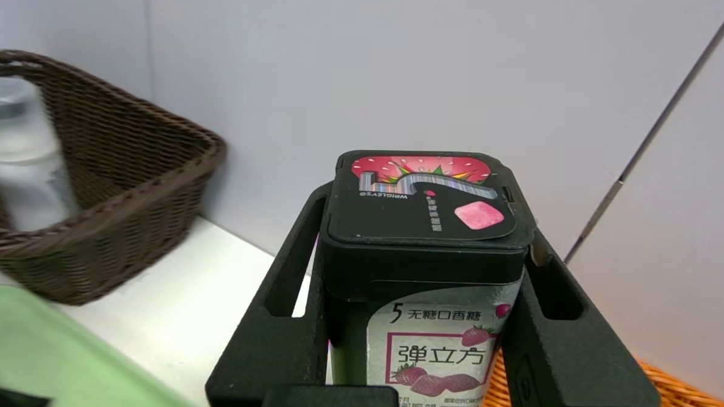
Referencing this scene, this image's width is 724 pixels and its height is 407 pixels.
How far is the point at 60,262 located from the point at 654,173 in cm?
38.8

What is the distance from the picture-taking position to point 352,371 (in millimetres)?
88

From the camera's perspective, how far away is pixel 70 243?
252 millimetres

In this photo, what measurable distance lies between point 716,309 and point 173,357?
0.383 m

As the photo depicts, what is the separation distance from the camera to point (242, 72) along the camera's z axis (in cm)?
33.6

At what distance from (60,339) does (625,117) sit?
0.410 metres

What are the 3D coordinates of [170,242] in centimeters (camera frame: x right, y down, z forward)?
(-18.3, 3.7, 38.1)

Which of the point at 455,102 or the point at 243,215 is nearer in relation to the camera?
the point at 455,102

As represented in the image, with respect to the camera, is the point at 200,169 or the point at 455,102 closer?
the point at 455,102

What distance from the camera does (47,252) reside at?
24.3cm

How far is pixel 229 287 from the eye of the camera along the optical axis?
37.2 centimetres

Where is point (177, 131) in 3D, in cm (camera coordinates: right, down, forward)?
(-17.5, -6.8, 38.0)

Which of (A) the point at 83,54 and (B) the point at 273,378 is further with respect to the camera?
(A) the point at 83,54

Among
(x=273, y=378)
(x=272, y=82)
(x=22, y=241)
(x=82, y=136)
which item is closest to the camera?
(x=273, y=378)

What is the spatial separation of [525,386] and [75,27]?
19.87 inches

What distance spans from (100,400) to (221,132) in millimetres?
231

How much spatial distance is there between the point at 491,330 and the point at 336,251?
0.119 ft

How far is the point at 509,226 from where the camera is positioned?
0.074 m

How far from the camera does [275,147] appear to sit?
0.354 metres

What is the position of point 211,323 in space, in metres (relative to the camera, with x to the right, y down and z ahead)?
(-0.127, 0.101, 0.335)

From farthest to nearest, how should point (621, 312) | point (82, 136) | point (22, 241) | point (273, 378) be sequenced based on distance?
1. point (82, 136)
2. point (621, 312)
3. point (22, 241)
4. point (273, 378)

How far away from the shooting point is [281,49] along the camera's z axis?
310 millimetres

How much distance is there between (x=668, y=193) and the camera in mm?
233
